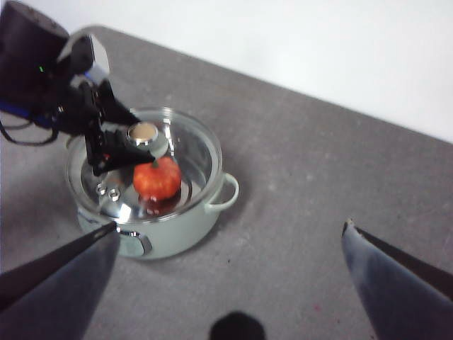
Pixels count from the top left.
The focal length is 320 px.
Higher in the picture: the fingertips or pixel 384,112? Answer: Pixel 384,112.
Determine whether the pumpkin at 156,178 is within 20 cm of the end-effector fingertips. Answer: Nope.
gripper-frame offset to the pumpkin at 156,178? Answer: Left by 12.4 cm, down by 13.3 cm, forward by 37.1 cm.
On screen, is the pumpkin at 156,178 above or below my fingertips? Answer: Above.
